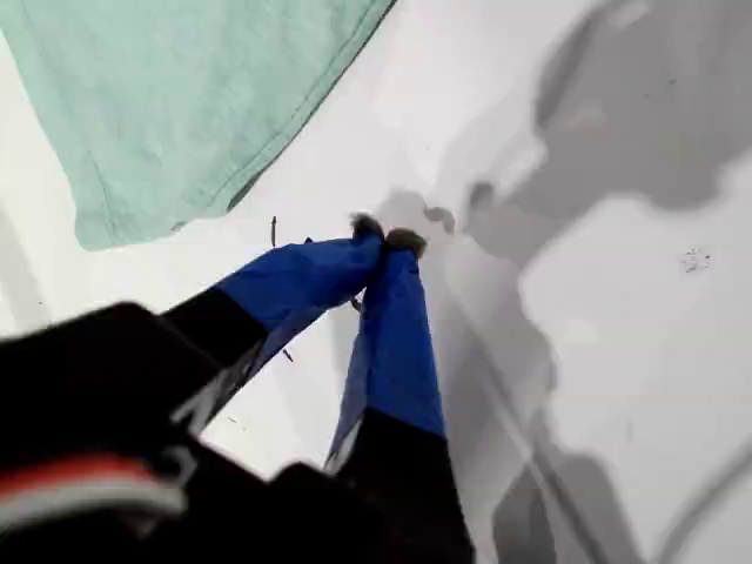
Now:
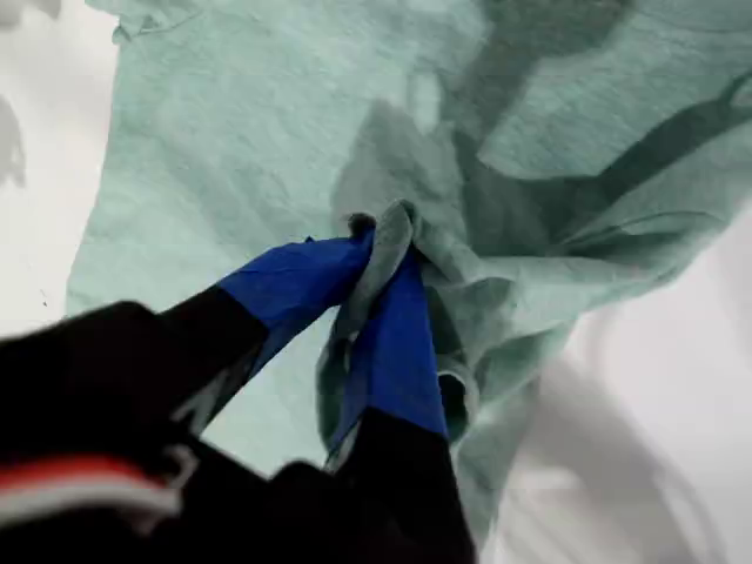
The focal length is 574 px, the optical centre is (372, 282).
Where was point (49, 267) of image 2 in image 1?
out of view
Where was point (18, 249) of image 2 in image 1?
out of view
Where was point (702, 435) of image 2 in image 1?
out of view
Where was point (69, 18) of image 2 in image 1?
out of view
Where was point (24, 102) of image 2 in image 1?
out of view
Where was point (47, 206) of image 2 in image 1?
out of view
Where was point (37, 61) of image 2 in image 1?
out of view
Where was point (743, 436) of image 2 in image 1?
out of view
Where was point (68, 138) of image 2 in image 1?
out of view
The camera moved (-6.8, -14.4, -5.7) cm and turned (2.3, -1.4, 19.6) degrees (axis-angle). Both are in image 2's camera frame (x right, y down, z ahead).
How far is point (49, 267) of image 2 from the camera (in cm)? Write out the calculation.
In image 1: out of view, so can't triangulate
Depth ≈ 37.2 cm
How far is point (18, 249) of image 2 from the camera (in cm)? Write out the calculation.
In image 1: out of view, so can't triangulate
Depth ≈ 38.5 cm
